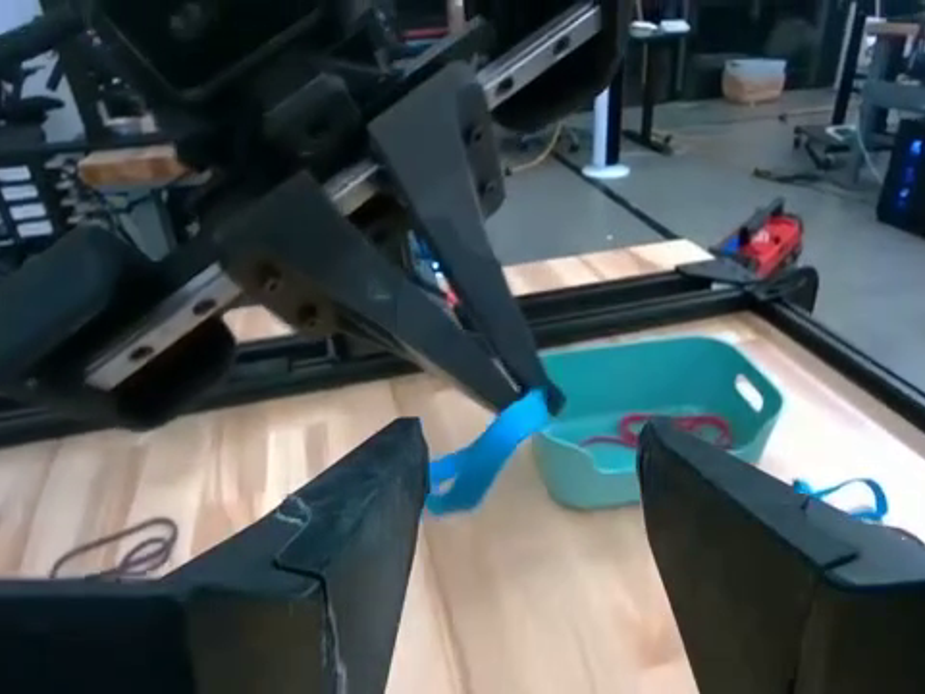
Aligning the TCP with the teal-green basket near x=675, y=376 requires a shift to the right.
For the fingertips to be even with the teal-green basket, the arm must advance 32.6 centimeters.
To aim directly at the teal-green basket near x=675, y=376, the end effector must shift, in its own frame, down.
